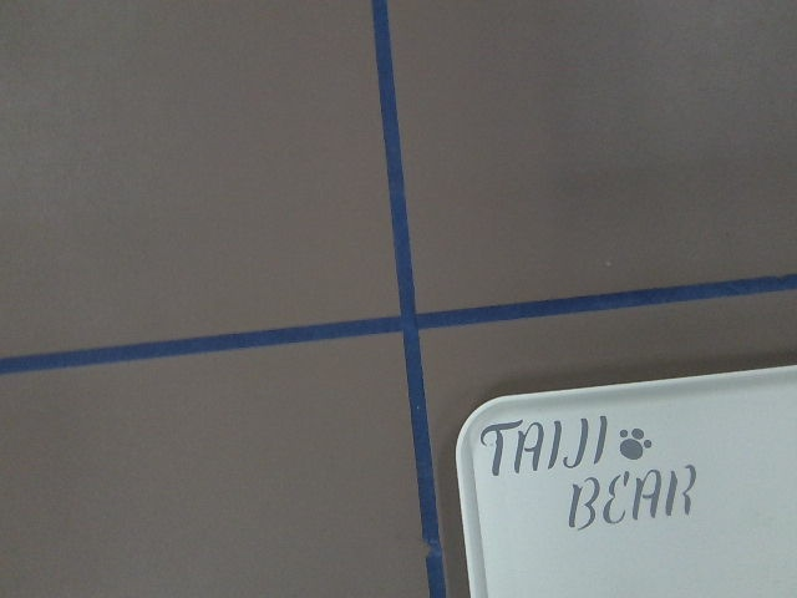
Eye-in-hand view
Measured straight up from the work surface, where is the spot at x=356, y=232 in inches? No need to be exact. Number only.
0

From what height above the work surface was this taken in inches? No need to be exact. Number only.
14

